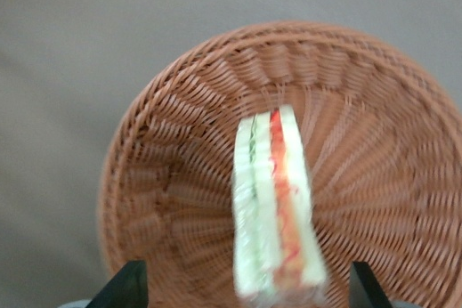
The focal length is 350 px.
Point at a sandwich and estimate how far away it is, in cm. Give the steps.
Location: (276, 205)
Opposite edges: (233, 218), (310, 204)
Size in pixels = √((310 - 233)² + (218 - 204)²) = 78 px
True size ≈ 4.9 cm
Distance from the camera = focal length · true size / size in pixels = 350 · 4.9 / 78 = 22.0 cm
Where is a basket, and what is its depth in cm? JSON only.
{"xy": [167, 169], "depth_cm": 29.7}
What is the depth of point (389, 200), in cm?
29.7
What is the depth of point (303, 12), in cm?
29.3
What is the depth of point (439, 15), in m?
0.292
